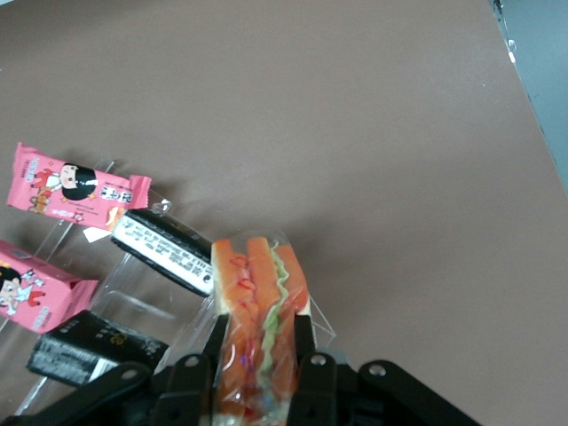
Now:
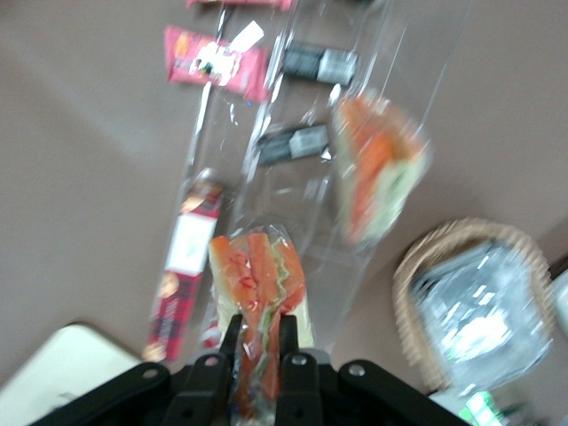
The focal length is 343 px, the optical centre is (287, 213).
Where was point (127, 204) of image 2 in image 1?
out of view
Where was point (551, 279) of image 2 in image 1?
out of view
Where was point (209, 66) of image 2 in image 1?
out of view
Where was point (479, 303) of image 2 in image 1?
out of view
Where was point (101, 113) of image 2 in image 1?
out of view
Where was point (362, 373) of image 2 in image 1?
on the gripper
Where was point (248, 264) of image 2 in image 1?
moved
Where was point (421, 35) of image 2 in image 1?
[313, 301]
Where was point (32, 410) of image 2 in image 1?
out of view
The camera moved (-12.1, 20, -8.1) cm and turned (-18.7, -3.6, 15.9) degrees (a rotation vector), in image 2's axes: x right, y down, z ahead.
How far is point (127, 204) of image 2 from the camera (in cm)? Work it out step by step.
Same point in image 1: out of view, so can't triangulate
Depth ~ 50.2 cm
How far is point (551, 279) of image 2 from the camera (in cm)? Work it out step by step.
Same point in image 1: out of view, so can't triangulate
Depth ~ 59.2 cm
